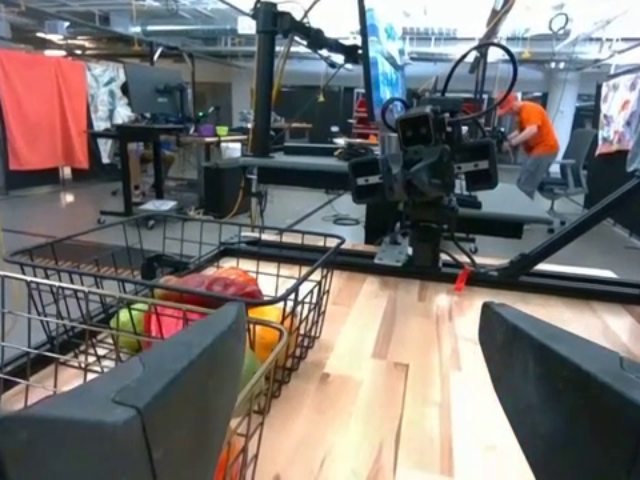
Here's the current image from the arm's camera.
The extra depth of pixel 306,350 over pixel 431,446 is 5.4 inches.
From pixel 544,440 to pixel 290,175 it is 42.7 inches.
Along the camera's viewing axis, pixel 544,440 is 3.1 inches out.
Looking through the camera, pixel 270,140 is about 47.1 inches away.
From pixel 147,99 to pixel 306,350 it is 159.2 inches.
